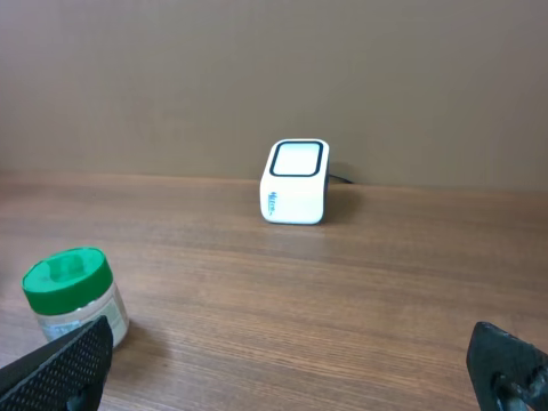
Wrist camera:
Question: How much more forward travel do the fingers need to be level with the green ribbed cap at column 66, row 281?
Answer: 171 millimetres

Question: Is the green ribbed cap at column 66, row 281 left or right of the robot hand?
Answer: left

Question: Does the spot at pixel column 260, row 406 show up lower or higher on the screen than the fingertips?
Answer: lower

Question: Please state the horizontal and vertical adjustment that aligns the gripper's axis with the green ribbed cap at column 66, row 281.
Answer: left 181 millimetres, down 109 millimetres

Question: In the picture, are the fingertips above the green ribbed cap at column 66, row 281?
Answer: no

